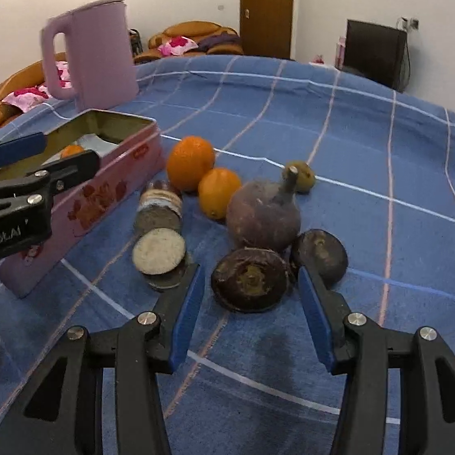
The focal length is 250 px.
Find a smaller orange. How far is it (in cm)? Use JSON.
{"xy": [220, 183], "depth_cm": 17.9}
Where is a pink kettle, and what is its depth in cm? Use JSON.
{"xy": [98, 44], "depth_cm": 31.1}
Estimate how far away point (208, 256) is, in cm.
16.5
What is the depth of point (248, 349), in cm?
11.9
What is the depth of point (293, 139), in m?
0.284
